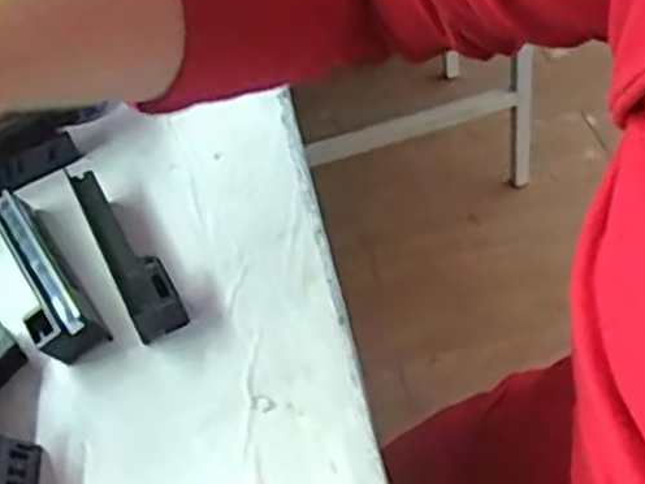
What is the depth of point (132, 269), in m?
0.36
